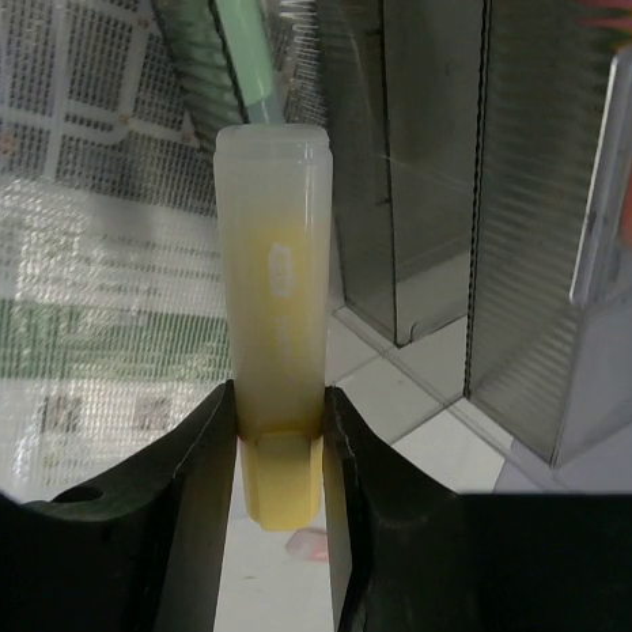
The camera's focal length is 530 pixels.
Edge to edge, the yellow highlighter seen at 273,169 spans 2.3 cm.
The camera sees the yellow highlighter seen at 273,169 at a depth of 10.9 cm.
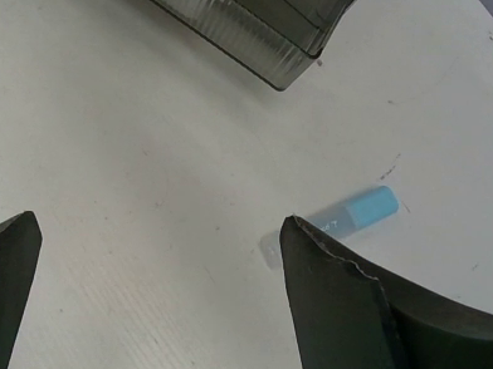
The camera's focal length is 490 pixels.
Edge to edge, the light blue cap spans 2.3 cm.
The camera sees the light blue cap at a depth of 38.1 cm.
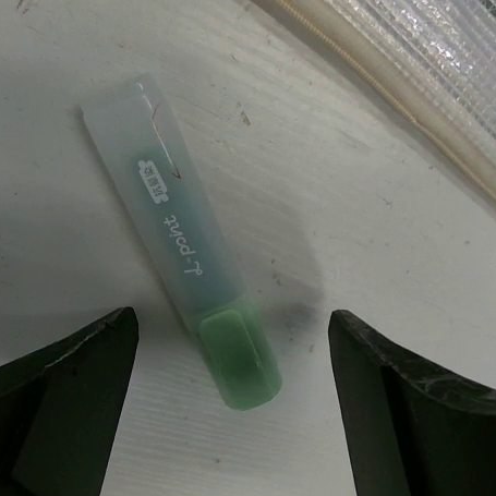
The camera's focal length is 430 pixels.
Edge to edge, the translucent green highlighter spans 2.3 cm.
The camera sees the translucent green highlighter at a depth of 12.7 cm.
